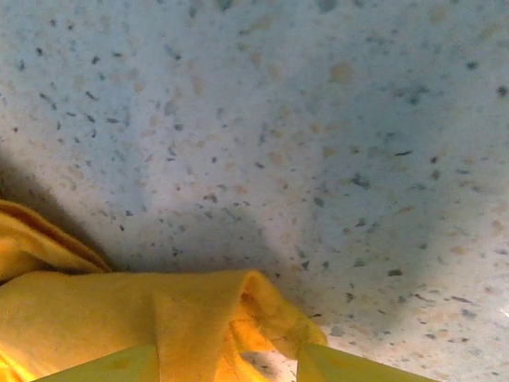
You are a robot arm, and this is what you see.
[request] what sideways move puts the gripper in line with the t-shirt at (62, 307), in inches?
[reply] Looks like 2.1in left.
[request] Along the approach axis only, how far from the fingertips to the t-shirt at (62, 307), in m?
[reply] 0.024m forward.
